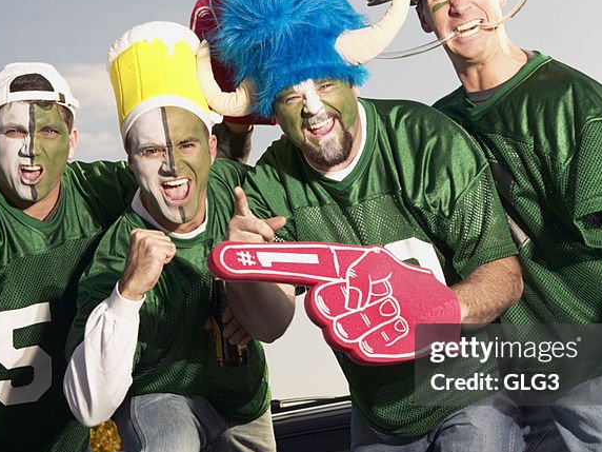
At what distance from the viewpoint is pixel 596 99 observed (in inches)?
92.3

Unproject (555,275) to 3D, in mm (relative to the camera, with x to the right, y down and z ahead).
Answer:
(518, 101, 2354)

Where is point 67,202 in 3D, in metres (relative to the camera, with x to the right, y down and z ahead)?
(-0.50, -0.05, 2.49)

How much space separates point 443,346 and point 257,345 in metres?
0.39

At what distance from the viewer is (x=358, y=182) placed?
7.68 ft

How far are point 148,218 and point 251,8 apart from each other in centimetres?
47

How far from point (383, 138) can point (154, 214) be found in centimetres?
49

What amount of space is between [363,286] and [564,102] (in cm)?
58

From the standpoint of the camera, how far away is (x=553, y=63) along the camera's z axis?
2447 mm

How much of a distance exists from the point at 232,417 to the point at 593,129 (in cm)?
94

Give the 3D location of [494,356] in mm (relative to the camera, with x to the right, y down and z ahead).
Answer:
(391, 264, 2339)

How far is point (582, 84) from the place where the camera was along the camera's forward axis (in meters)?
2.37

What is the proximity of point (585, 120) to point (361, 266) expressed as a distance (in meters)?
0.55

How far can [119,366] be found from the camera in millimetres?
2176

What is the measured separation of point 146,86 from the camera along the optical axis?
234 centimetres

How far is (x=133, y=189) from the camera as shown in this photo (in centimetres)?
249

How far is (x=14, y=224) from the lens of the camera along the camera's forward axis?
2450 millimetres

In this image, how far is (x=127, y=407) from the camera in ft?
7.65
